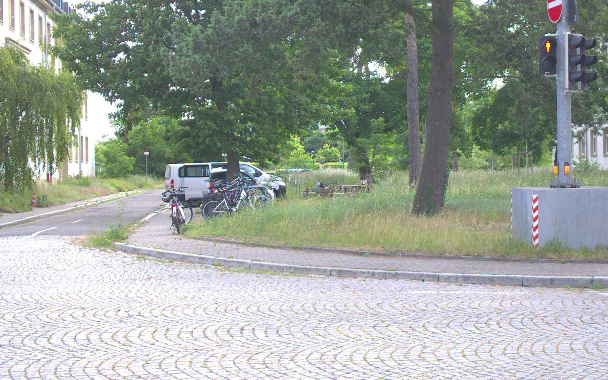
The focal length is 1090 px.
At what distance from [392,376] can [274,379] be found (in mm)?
863

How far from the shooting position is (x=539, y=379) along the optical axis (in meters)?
7.77

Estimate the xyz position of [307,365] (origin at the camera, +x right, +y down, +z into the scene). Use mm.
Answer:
(45, 1357, 8259)

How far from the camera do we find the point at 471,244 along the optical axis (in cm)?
1756

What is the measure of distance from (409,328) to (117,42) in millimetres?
28787

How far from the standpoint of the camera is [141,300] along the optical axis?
491 inches

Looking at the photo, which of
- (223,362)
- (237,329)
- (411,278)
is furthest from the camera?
(411,278)

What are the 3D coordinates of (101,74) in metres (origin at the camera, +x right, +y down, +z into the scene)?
(-6.47, -3.59, 35.00)

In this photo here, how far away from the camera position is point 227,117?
3641cm

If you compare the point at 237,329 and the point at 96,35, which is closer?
the point at 237,329

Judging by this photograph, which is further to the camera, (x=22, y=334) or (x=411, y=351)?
(x=22, y=334)

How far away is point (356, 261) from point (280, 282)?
8.71 feet

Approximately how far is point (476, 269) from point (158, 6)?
2227 cm

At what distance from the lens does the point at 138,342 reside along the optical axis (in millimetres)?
9385

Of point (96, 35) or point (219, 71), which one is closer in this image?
point (219, 71)

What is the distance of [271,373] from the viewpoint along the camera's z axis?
26.2 ft

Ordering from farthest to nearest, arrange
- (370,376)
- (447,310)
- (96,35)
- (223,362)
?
(96,35)
(447,310)
(223,362)
(370,376)

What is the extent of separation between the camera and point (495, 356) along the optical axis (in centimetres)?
855

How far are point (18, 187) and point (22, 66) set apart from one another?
536 centimetres

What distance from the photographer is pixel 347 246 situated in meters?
18.6

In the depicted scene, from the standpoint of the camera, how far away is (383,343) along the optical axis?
927cm

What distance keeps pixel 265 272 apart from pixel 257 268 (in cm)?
73

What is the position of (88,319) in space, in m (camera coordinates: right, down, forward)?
(-2.14, 1.33, 10.89)
